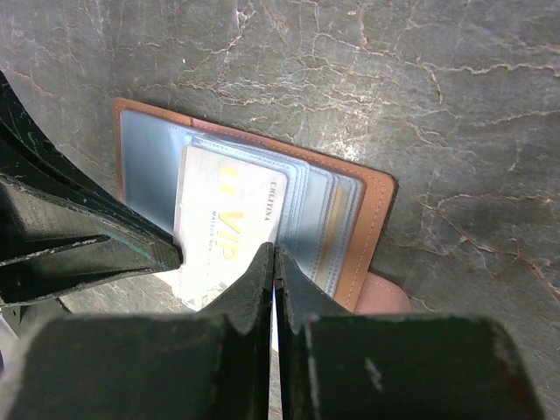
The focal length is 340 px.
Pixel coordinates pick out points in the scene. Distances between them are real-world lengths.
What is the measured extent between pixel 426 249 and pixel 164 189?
0.136 m

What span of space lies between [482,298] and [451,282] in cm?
1.1

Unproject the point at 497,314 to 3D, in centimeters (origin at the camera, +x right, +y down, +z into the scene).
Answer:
(7.8, 3.7, 12.0)

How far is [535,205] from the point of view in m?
0.107

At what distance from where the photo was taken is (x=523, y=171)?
10.7cm

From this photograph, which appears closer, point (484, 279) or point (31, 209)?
point (484, 279)

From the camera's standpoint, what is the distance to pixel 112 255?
0.549 ft

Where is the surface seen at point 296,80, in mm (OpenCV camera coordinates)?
(7, -54, 140)

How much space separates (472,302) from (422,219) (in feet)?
0.115

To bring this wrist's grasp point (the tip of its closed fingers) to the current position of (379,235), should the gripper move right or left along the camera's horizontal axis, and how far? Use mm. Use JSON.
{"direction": "right", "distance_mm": 42}

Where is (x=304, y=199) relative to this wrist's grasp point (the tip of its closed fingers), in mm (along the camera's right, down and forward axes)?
(13, -22, -8)

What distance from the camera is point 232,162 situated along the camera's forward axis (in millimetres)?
153

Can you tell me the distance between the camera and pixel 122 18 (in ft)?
0.610

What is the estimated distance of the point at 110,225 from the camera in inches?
6.28

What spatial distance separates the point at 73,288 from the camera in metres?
0.165

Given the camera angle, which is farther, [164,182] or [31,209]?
[164,182]

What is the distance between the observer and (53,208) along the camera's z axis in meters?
0.152

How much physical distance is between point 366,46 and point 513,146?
2.35 inches

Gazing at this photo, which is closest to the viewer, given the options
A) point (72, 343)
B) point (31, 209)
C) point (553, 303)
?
point (72, 343)

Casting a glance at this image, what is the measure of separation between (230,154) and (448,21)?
9.6 centimetres

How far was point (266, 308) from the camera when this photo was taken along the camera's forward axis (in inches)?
3.32

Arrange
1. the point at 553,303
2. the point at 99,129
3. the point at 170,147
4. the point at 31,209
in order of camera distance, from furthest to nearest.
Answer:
the point at 99,129
the point at 170,147
the point at 31,209
the point at 553,303

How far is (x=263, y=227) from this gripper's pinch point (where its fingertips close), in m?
0.012

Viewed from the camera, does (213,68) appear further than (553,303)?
Yes

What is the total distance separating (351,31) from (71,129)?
207 millimetres

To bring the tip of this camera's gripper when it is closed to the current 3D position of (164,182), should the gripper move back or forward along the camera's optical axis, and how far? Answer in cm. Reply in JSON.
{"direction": "forward", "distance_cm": 3.9}

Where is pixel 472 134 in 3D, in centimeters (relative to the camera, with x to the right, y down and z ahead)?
(6.4, -2.5, 11.2)
